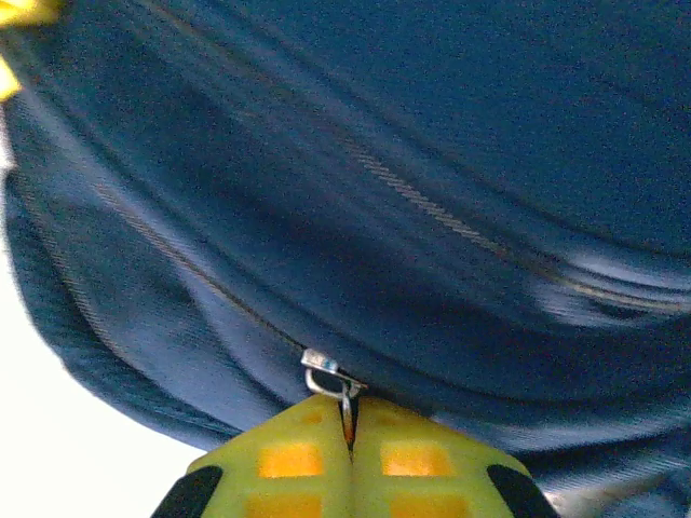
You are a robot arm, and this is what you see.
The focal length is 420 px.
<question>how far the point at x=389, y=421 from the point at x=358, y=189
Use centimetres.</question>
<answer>4.5 cm.</answer>
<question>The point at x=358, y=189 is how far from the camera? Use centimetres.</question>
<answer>8.6 cm.</answer>
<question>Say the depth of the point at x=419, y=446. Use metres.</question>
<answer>0.071 m.</answer>
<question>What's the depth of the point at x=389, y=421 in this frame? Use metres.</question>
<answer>0.078 m.</answer>
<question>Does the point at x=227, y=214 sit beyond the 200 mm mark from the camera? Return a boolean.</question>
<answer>False</answer>
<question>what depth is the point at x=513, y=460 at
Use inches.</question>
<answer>2.5 in.</answer>
